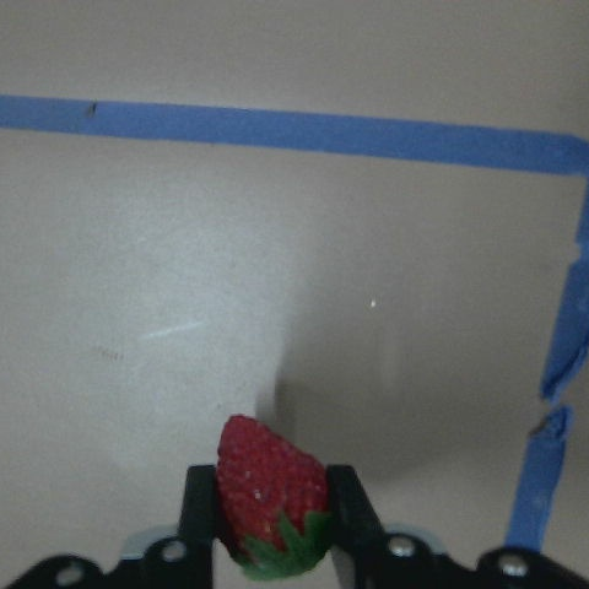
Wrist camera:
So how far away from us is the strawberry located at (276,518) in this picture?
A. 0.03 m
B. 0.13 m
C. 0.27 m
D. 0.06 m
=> B
